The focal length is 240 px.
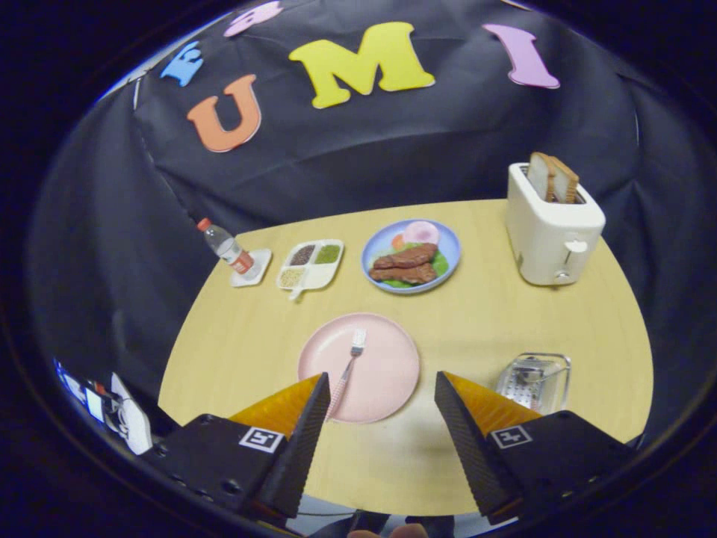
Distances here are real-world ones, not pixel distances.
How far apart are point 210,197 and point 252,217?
0.747 ft

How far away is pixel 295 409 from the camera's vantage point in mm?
95

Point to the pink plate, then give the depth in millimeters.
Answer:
[388, 373], 329 millimeters

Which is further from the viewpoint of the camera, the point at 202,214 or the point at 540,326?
the point at 202,214

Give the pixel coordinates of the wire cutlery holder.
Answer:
[534, 382]

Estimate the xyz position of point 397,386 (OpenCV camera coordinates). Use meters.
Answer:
(0.052, 0.196, 0.307)

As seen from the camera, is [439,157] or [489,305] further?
[439,157]

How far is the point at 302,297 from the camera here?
0.510m

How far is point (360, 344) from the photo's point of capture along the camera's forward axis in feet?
1.250

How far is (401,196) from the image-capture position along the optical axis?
726 millimetres

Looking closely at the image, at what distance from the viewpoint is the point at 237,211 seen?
2.835 feet

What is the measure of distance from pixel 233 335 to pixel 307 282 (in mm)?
236

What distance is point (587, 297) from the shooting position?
28.5 centimetres

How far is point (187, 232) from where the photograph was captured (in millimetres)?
872

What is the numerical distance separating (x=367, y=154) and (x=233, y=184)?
51.9cm

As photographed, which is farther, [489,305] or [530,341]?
[489,305]

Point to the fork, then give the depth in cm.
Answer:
(349, 364), 35.6 cm

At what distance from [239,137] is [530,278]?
937mm

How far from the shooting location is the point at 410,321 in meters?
0.391

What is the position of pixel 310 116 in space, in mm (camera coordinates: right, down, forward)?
(-160, -515, 560)
